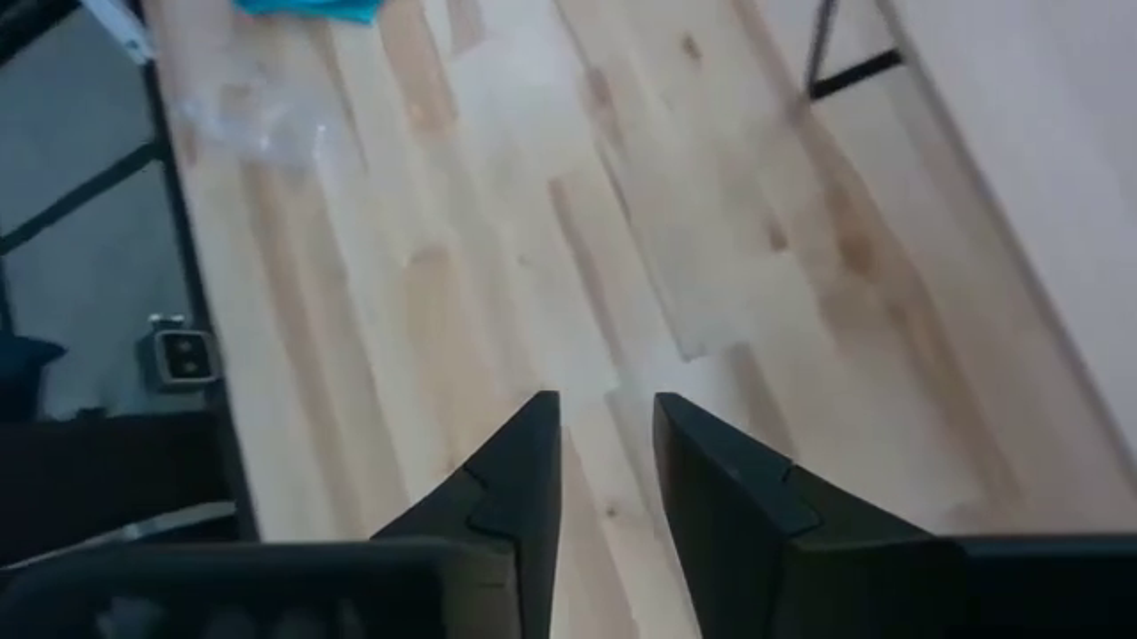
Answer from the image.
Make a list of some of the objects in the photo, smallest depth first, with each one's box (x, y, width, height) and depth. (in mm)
1. black metal bracket: [805, 0, 99, 101], 362 mm
2. clear plastic bag: [178, 51, 165, 118], 502 mm

